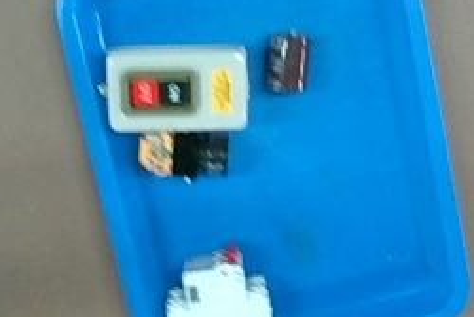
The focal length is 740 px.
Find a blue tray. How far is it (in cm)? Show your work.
Location: (338, 200)
Edge pixels: (99, 184), (440, 109)
Size in pixels = sqrt((440 - 99)^2 + (184 - 109)^2) = 349 px
Physical size ≈ 25.9 cm
Depth = focal length * physical size / size in pixels = 740 * 25.9 / 349 = 54.9 cm
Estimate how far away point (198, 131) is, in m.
0.541
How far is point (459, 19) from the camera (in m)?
0.567
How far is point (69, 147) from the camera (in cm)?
57.1
